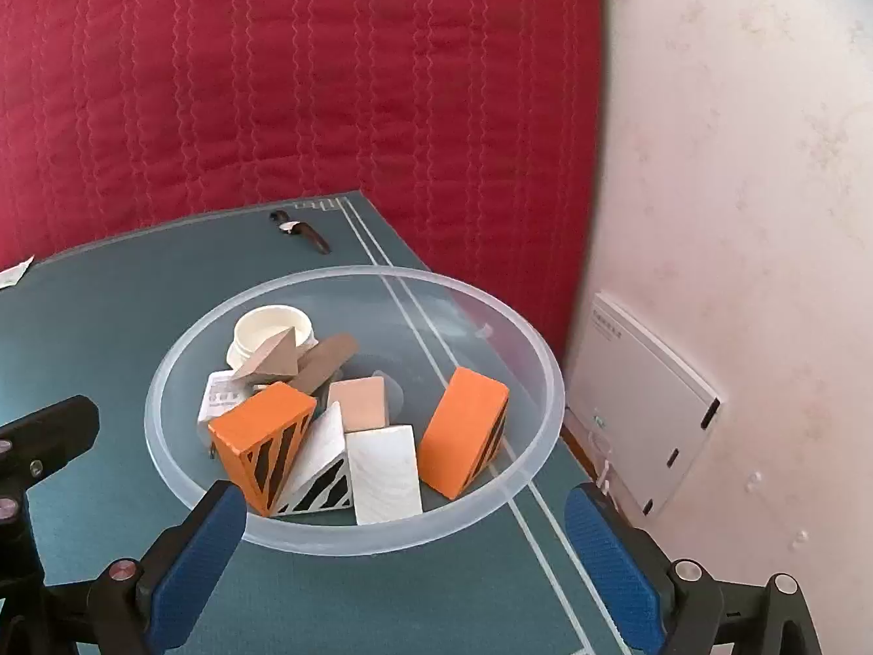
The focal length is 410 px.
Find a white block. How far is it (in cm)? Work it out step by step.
Position in the image: (382, 458)
Edges: (351, 479), (416, 470)
Apparent span = √((416 - 351)² + (479 - 470)²) = 66 px
Real span ≈ 2.8 cm
Distance = focal length × real span / apparent span = 410 × 2.8 / 66 = 17.4 cm
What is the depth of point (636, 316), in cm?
72.7
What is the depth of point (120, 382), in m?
0.245
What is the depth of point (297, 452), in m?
0.171
